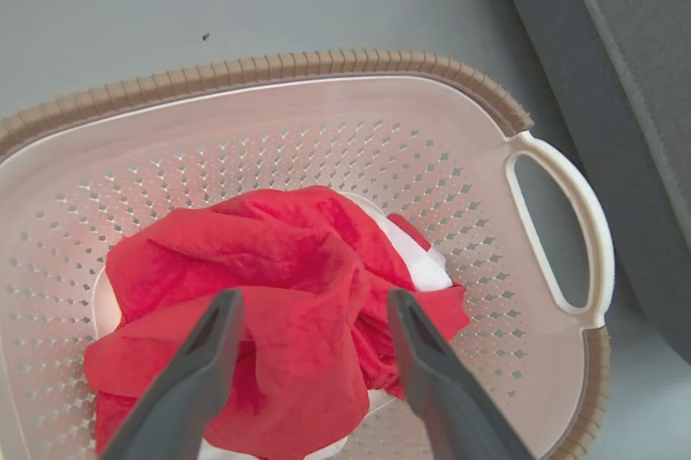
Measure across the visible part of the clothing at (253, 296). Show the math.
True size ≈ 14.8 cm
Opposite edges: (233, 451), (267, 190)
Size in pixels = √((267 - 233)² + (451 - 190)²) = 263 px
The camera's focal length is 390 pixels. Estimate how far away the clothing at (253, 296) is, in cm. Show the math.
Depth = focal length × true size / size in pixels = 390 × 14.8 / 263 = 21.9 cm
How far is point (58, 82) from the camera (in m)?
0.308
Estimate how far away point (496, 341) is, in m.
0.264
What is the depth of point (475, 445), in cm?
6.3
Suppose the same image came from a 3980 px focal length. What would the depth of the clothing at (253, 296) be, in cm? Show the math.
Depth = focal length × true size / size in pixels = 3980 × 14.8 / 263 = 224.0 cm
